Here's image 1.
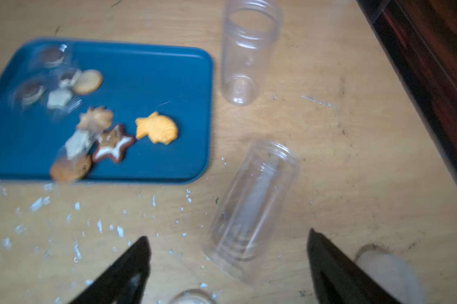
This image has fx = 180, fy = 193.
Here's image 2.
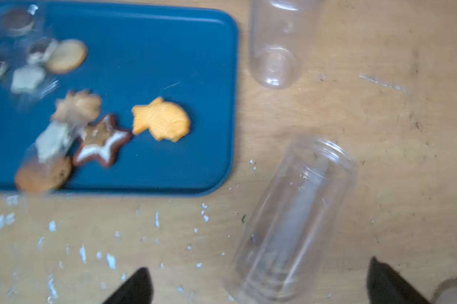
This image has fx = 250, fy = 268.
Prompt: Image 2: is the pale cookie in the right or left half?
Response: left

